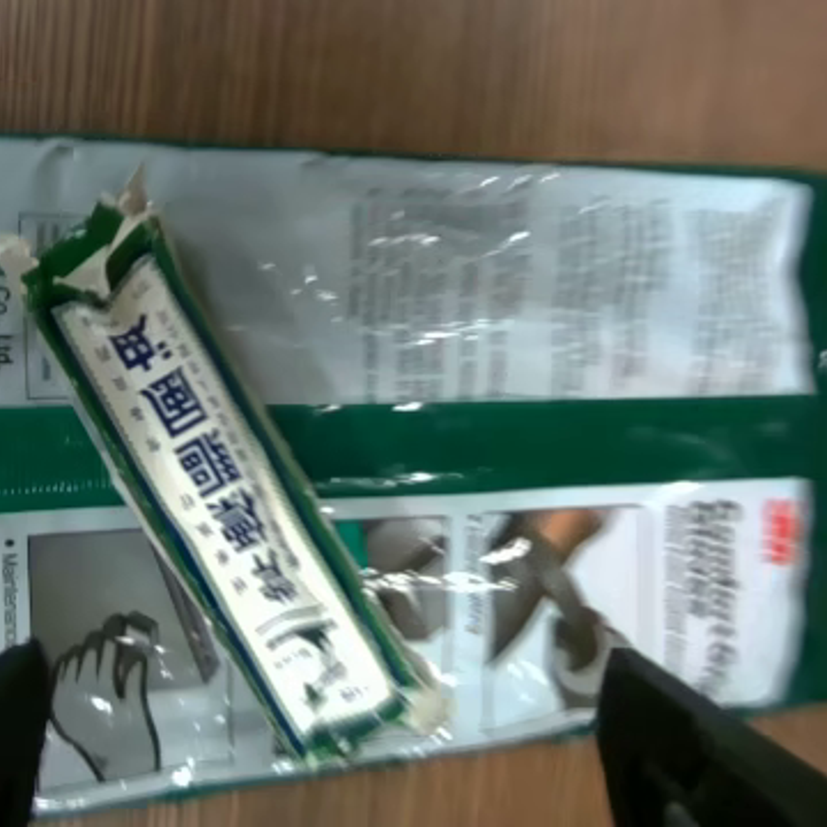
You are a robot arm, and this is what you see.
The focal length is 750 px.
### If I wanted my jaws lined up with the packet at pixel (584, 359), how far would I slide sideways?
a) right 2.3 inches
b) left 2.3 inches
a

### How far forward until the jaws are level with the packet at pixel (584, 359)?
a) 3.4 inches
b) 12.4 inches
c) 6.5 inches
a

